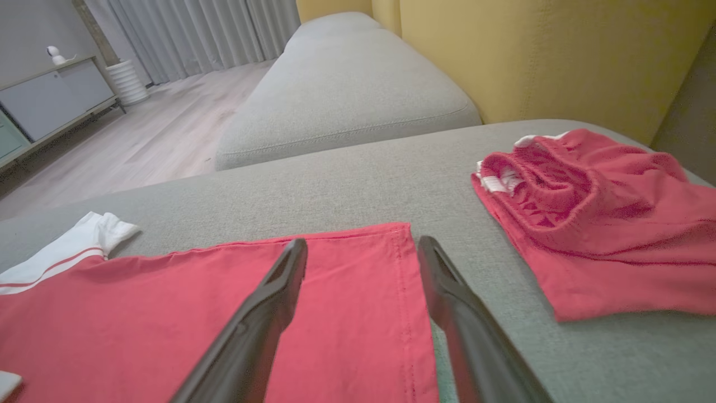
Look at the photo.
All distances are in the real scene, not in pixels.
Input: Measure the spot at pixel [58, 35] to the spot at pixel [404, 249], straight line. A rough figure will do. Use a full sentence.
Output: distance from the spot at pixel [58, 35] to the spot at pixel [404, 249] is roughly 3518 mm
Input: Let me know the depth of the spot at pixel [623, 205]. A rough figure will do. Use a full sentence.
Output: The z-distance from the camera to the spot at pixel [623, 205] is 173 mm.
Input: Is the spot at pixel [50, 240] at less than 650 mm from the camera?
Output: yes
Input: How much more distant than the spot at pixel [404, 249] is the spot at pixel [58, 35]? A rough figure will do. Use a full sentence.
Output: The spot at pixel [58, 35] is more remote from the camera than the spot at pixel [404, 249] by 1882 mm.
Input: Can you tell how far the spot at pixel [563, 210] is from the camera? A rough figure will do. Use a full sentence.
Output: The spot at pixel [563, 210] appears at a camera distance of 191 mm.
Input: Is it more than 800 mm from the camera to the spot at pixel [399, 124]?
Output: no
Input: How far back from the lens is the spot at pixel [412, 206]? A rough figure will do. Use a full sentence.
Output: In camera coordinates, the spot at pixel [412, 206] has a depth of 249 mm.
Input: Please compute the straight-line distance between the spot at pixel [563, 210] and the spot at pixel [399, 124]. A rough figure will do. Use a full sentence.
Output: The distance separating the spot at pixel [563, 210] and the spot at pixel [399, 124] is roughly 372 mm.
